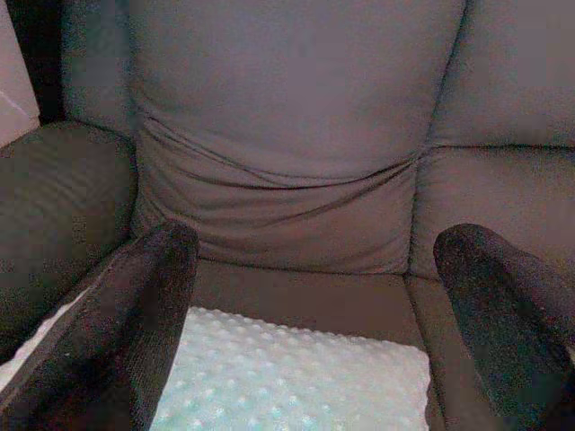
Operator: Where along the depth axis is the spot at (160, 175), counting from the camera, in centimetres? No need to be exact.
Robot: 59 centimetres
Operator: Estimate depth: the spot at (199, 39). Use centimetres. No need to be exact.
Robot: 52 centimetres
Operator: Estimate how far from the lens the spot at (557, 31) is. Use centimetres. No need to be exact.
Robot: 51 centimetres
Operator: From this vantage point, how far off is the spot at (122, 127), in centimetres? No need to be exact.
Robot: 65 centimetres
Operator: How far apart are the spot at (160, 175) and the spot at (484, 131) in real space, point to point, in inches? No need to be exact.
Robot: 21 inches
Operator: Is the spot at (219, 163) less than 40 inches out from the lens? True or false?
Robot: true
